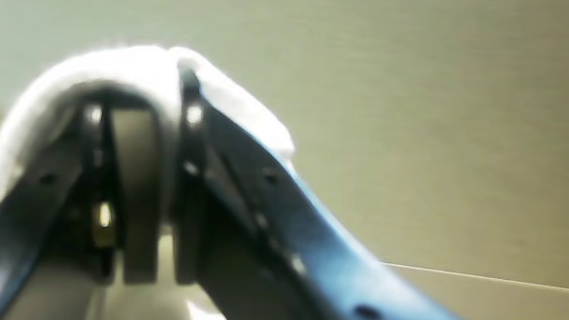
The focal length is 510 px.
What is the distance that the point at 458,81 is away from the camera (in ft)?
1.372

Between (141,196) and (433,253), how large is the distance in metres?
0.472

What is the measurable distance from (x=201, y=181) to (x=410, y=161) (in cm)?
39.8

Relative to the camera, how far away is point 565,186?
46.2 cm

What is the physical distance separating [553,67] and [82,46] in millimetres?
370

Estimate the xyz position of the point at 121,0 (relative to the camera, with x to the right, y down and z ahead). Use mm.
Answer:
(-136, -134, 406)

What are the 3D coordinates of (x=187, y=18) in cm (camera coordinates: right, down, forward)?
(-8.1, -11.8, 41.1)

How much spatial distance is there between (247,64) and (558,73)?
0.225 m

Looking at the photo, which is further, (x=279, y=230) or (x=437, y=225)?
(x=437, y=225)

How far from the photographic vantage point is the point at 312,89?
0.437 meters

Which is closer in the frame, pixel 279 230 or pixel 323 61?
pixel 279 230

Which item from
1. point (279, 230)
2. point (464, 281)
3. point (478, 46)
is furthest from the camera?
point (464, 281)

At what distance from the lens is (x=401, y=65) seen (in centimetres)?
41.6

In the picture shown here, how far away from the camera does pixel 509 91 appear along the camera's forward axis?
0.418 meters

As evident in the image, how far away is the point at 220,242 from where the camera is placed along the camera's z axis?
0.087m

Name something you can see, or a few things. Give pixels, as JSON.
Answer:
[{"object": "t-shirt", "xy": [244, 116]}]

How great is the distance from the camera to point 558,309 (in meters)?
0.551

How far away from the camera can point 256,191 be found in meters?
0.081
